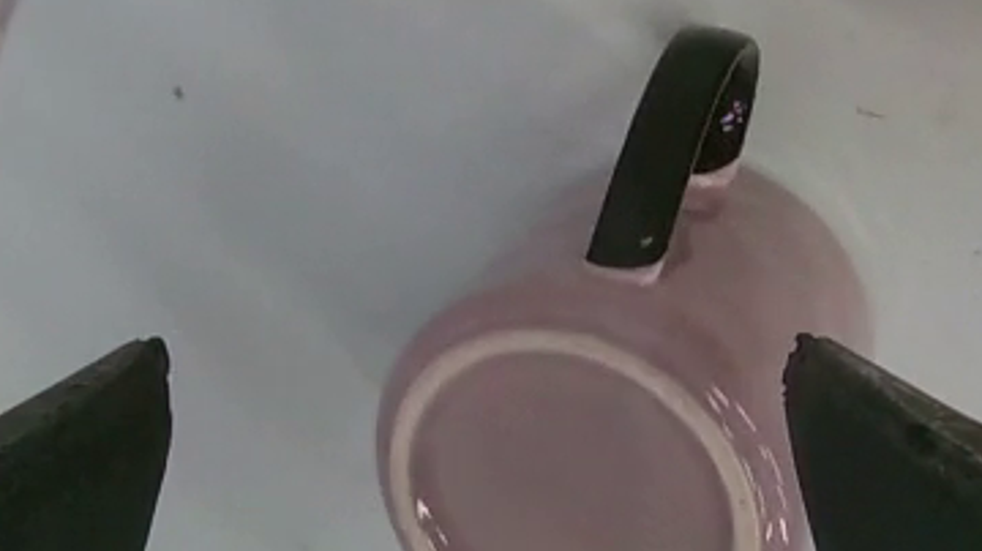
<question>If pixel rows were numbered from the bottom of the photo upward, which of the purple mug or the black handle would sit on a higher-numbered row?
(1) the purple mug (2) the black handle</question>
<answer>2</answer>
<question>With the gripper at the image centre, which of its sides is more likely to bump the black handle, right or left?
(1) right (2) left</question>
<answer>1</answer>
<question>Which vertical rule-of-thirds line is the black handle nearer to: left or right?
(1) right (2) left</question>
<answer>1</answer>
